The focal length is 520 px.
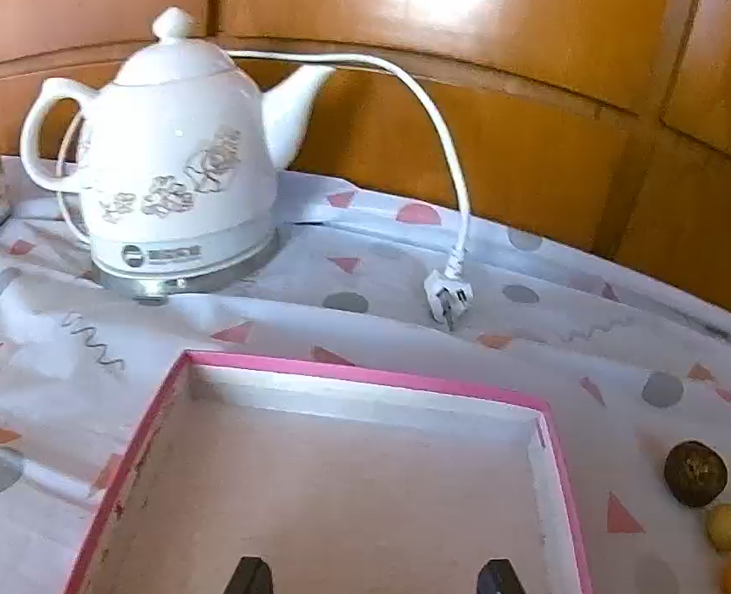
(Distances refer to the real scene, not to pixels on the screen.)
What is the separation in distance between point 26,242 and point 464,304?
387 millimetres

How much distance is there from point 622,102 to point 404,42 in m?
0.183

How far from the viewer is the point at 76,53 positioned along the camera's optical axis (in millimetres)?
465

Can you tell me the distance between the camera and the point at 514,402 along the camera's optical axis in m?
0.246

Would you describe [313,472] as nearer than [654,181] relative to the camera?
Yes

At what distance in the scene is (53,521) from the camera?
7.33 inches

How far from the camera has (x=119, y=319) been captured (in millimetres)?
302

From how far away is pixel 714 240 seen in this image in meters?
0.403

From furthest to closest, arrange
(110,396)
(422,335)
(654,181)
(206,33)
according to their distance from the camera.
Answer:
(206,33) → (654,181) → (422,335) → (110,396)

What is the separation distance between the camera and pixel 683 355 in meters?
0.367

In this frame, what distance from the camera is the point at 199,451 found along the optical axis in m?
0.228

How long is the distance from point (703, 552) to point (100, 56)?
2.167ft

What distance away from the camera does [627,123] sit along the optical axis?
15.26 inches

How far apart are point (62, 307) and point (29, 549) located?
18.5 centimetres

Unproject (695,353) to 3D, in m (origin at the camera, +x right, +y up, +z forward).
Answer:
(0.277, -0.032, 0.374)

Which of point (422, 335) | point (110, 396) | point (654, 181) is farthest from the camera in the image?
point (654, 181)

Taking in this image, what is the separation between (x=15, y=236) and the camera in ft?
1.380

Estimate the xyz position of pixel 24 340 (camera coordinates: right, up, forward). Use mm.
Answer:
(-223, -15, 289)

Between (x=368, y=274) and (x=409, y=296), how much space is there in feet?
0.126

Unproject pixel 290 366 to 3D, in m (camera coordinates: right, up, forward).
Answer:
(-0.037, -0.033, 0.251)

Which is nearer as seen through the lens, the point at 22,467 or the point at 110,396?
the point at 22,467

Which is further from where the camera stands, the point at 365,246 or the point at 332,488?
the point at 365,246

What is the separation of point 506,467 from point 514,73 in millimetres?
321
